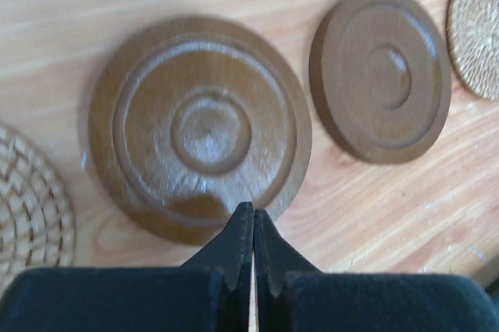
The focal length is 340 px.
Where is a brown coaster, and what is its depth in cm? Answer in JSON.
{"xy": [200, 128], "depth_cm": 16.3}
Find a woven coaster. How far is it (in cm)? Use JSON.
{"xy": [488, 30], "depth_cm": 25.9}
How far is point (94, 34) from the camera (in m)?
0.148
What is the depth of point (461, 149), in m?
0.258
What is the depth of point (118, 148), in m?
0.146
